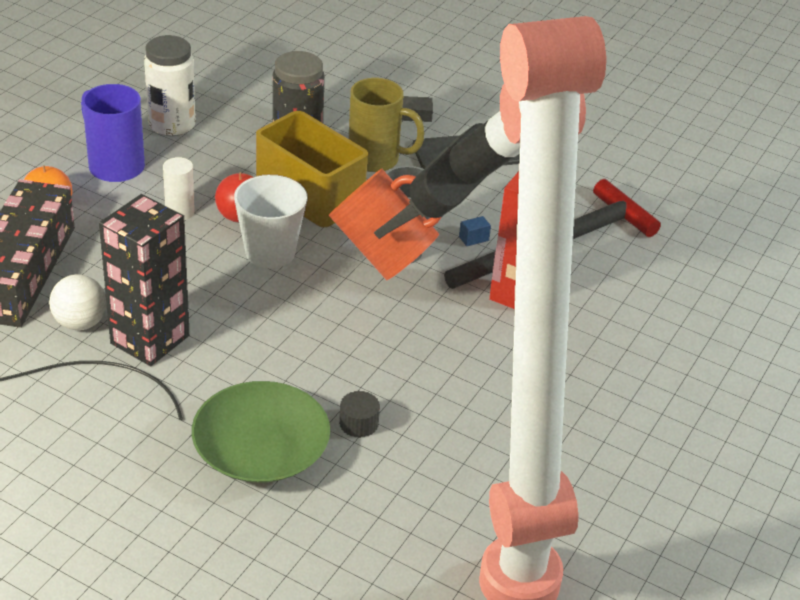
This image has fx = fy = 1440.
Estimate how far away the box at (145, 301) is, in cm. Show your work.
True size ≈ 20.4 cm
Opposite edges: (140, 194), (148, 365)
Size in the image = √((148 - 140)² + (365 - 194)²) = 171 px
Depth = focal length × true size / size in the image = 1440 × 20.4 / 171 = 171.8 cm
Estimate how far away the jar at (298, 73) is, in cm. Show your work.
True size ≈ 8.4 cm
Opposite edges: (298, 110), (299, 51)
Size in the image = √((299 - 298)² + (110 - 51)²) = 59 px
Depth = focal length × true size / size in the image = 1440 × 8.4 / 59 = 205.0 cm
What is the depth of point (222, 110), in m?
2.110
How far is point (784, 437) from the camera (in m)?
1.676
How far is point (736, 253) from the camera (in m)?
1.931
